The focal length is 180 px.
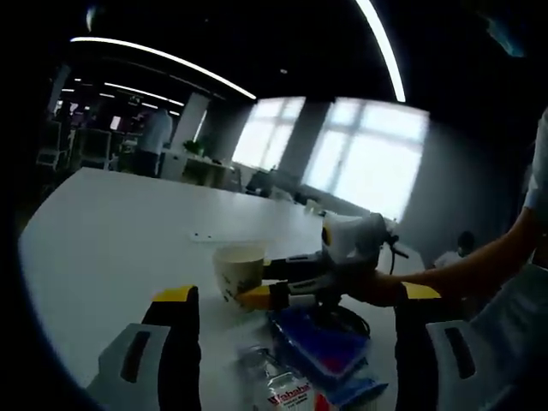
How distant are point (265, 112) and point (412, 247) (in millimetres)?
4041

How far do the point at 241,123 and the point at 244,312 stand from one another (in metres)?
4.986

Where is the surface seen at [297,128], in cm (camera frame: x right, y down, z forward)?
(10.2, -158.6, 324.3)

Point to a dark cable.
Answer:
(348, 314)

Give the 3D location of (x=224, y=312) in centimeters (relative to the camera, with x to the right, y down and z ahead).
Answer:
(-9.4, 14.2, 21.3)

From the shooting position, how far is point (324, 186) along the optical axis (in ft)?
9.306

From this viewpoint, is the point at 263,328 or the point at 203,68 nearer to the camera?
the point at 263,328

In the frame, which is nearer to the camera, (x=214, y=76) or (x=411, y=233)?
(x=411, y=233)

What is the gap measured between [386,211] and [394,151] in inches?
34.75

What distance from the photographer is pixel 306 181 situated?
3.024 metres

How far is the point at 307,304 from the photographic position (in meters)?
0.180

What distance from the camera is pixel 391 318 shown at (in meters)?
0.315

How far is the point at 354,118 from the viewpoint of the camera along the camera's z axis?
258.3 centimetres

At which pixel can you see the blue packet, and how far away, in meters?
(324, 348), 0.171 meters

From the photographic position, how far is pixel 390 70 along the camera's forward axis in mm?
1345

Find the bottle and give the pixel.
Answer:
(273, 389)

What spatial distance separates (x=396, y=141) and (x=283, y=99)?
8.702 ft

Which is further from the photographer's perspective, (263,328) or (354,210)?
(354,210)

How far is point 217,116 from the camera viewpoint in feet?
16.151

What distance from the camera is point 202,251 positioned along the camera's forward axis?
0.342 metres
